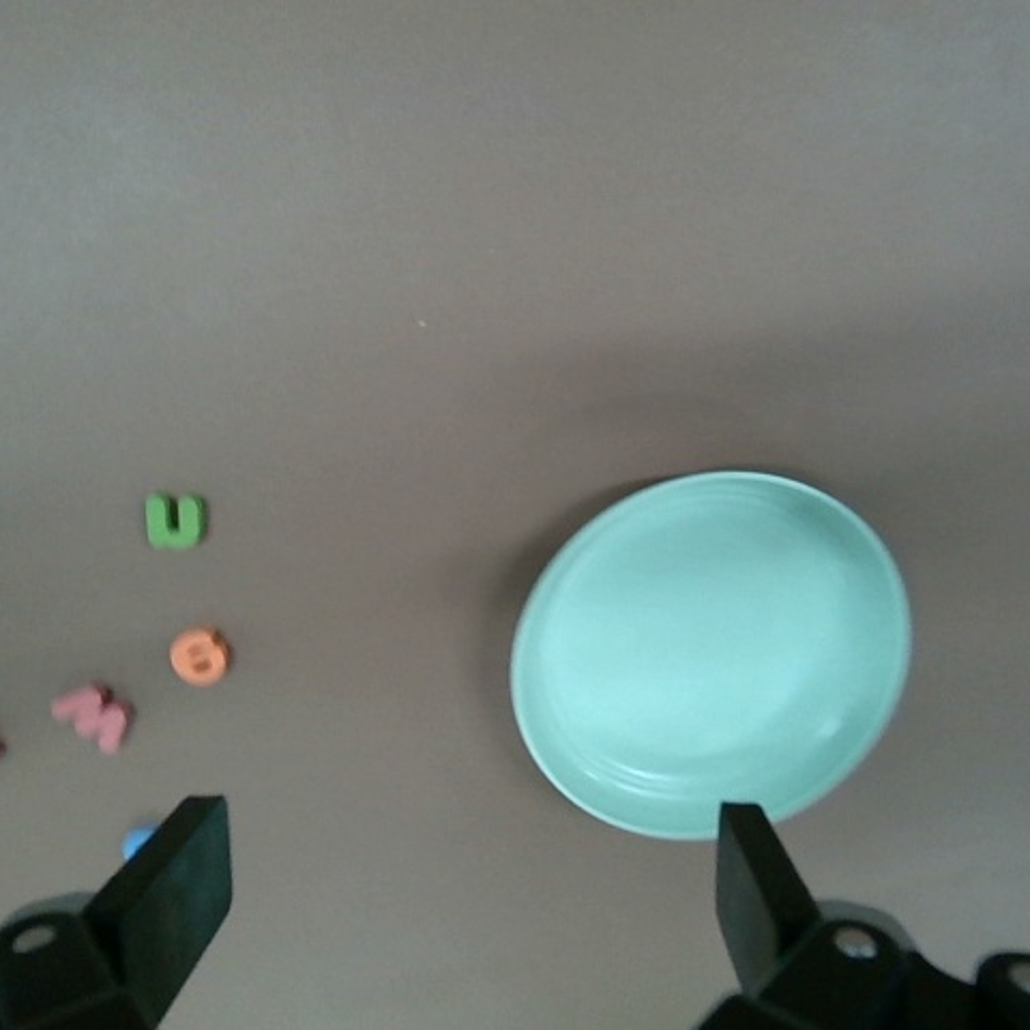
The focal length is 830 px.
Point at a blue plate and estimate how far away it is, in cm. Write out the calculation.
Position in the image: (713, 649)
Edges: (516, 710), (904, 597)
Apparent span = √((904 − 516)² + (710 − 597)²) = 404 px
Actual span ≈ 19.7 cm
Distance = focal length × actual span ÷ apparent span = 830 × 19.7 ÷ 404 = 40.5 cm
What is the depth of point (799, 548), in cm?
41.3
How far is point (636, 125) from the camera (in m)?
0.354
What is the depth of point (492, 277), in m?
0.368
